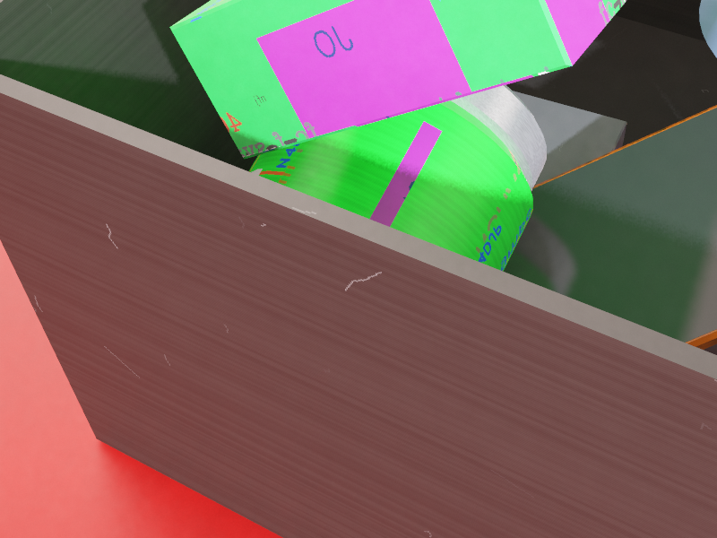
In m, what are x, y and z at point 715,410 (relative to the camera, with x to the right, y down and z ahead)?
(0.061, 0.024, 0.179)

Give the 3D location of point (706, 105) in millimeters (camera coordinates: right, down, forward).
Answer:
(150, -71, 454)

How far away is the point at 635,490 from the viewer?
0.690 ft

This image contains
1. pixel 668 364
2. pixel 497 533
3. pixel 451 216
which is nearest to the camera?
pixel 668 364

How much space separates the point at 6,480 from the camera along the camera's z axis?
0.36m

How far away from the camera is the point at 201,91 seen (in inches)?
13.30

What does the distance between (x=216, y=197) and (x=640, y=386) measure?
90 millimetres

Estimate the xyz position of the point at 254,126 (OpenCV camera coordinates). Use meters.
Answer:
(-0.025, -0.034, 0.254)

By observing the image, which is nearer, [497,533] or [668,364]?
[668,364]

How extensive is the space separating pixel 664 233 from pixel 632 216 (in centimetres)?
1.2

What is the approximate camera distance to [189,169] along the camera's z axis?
21.0 cm

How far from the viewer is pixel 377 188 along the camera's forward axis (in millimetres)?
287

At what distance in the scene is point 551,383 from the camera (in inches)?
7.81

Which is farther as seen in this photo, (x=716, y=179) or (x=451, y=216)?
(x=716, y=179)

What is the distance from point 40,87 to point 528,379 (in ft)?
0.49

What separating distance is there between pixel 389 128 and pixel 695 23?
0.24m

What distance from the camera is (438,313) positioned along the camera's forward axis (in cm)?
20.1

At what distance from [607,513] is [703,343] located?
0.12 metres

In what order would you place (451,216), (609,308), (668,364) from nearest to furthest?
(668,364)
(451,216)
(609,308)

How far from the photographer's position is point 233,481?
0.33 metres

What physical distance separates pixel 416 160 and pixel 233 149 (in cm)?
10.0

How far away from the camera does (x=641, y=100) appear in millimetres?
458
